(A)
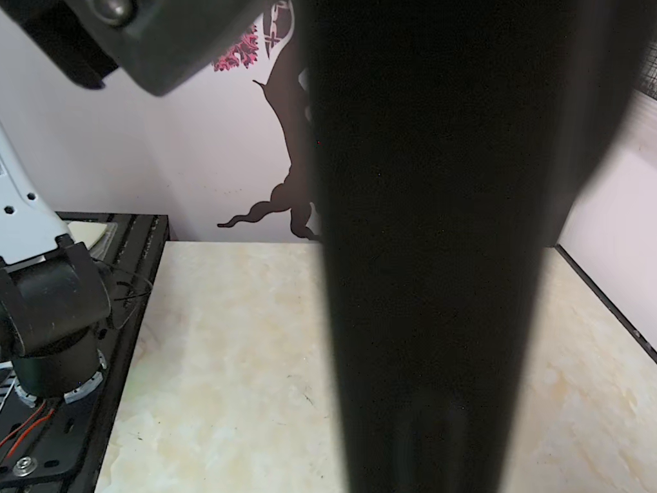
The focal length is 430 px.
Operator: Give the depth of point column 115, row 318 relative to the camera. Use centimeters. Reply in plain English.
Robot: Roughly 56.3 cm from the viewpoint.
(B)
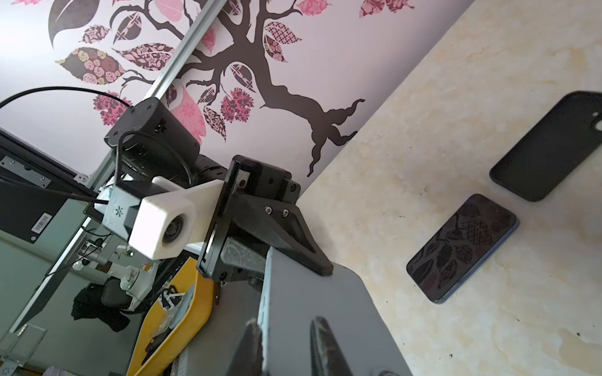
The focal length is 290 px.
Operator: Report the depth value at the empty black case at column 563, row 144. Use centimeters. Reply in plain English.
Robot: It's 38.1 cm away.
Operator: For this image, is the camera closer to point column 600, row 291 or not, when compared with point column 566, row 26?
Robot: yep
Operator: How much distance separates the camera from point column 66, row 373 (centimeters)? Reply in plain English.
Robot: Roughly 115.7 cm from the viewpoint.
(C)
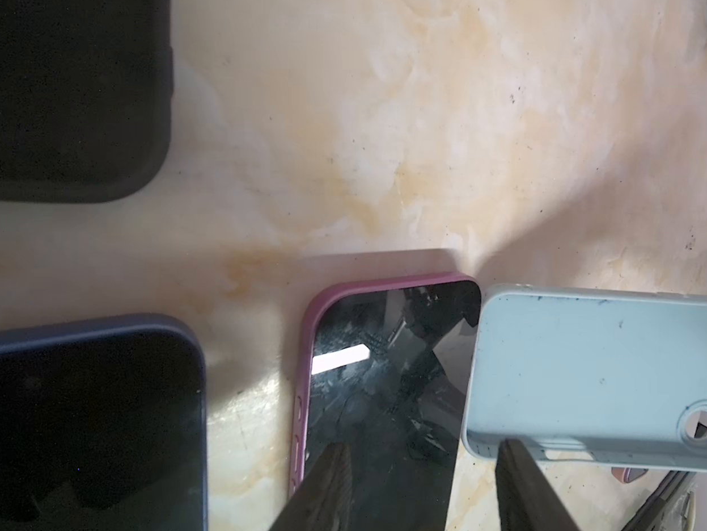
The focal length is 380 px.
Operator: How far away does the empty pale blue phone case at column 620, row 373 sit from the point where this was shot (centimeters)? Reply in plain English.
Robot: 16.5 cm.
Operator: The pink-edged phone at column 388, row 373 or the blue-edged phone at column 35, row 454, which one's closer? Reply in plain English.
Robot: The blue-edged phone is closest.
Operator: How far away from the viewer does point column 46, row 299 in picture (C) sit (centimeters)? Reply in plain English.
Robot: 8.8 cm from the camera.
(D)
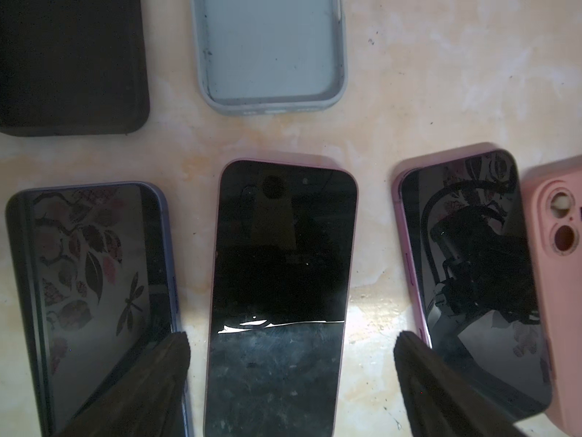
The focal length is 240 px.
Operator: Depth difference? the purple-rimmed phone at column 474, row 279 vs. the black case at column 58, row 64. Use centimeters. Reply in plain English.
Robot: 2.9 cm more distance.
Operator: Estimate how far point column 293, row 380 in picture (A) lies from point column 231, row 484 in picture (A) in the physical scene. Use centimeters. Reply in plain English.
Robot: roughly 12.2 cm
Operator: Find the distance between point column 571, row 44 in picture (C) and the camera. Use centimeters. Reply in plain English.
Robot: Approximately 15.3 cm.
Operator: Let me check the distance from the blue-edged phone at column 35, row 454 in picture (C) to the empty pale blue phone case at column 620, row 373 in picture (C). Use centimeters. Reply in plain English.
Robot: I'd say 20.3 cm.
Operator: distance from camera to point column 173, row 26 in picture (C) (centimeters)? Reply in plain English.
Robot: I'd say 8.6 cm.
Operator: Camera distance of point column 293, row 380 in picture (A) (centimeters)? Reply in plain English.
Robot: About 51.2 cm from the camera.
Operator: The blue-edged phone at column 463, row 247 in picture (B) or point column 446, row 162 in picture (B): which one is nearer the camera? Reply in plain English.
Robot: That would be the blue-edged phone at column 463, row 247 in picture (B).
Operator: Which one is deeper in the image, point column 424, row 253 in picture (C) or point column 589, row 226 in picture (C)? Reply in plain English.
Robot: Point column 589, row 226 in picture (C).
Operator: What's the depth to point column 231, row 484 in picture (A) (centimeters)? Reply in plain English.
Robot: 41.6 cm.
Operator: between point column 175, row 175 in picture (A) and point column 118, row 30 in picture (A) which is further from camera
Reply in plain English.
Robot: Point column 175, row 175 in picture (A) sits farther back.
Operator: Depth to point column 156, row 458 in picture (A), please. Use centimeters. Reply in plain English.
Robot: That's 43.4 cm.
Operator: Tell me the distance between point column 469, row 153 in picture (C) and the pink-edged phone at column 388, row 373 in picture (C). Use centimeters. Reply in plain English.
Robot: Around 8.0 cm, point to point.
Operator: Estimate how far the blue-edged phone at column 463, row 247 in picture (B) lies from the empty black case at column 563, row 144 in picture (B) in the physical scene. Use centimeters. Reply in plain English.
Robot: About 17.1 cm, straight-line.
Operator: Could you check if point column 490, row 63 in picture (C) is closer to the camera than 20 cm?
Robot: yep
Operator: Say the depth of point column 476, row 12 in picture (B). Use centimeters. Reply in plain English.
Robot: Looks like 64.9 cm.
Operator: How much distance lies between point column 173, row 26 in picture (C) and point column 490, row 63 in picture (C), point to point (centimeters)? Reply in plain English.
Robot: Looks like 10.1 cm.
